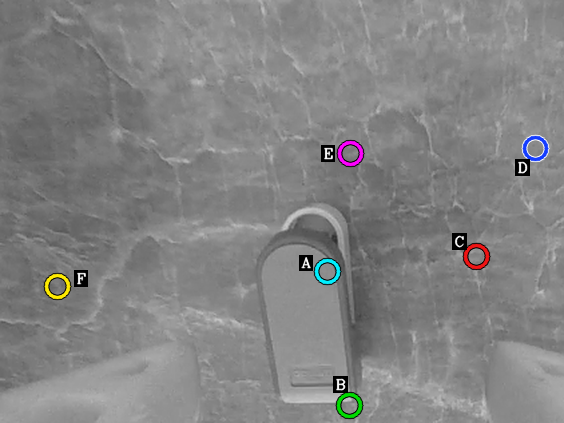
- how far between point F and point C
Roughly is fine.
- It's about 17 cm.
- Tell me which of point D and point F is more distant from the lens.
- Point F is the farther one.
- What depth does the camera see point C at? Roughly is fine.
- It's 18 cm away.
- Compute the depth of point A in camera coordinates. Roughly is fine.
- It's about 16 cm away.
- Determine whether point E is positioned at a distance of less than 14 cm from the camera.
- No
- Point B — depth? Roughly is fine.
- About 20 cm from the camera.
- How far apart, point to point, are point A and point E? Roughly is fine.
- Estimated: 5 cm.
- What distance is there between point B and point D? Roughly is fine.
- Just about 12 cm.
